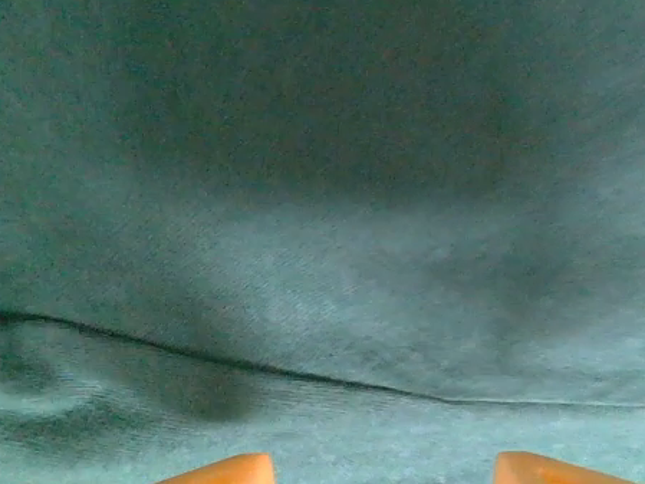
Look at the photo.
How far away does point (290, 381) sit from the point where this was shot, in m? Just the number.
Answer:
0.116
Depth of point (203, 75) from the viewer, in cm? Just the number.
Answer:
7.9
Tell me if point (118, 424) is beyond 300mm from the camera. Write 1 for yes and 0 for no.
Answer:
0
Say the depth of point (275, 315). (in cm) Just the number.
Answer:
10.5
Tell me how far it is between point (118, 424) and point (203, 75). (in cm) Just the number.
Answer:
8.5
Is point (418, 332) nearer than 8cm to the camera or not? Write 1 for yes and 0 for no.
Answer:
0
